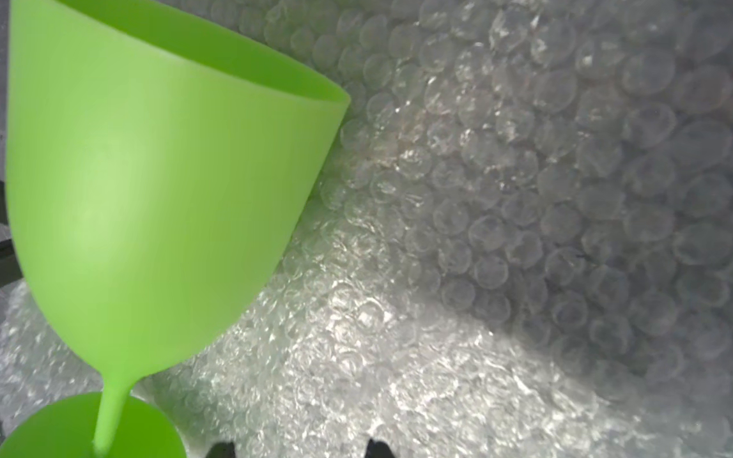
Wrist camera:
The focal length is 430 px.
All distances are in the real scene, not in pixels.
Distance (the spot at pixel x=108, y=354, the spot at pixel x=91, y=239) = 3.4 cm
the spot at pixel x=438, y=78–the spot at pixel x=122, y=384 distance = 12.3 cm
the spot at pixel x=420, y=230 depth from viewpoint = 13.9 cm
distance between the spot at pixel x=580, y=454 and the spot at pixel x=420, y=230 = 7.3 cm
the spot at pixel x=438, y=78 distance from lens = 13.0 cm
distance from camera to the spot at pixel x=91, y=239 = 8.6 cm
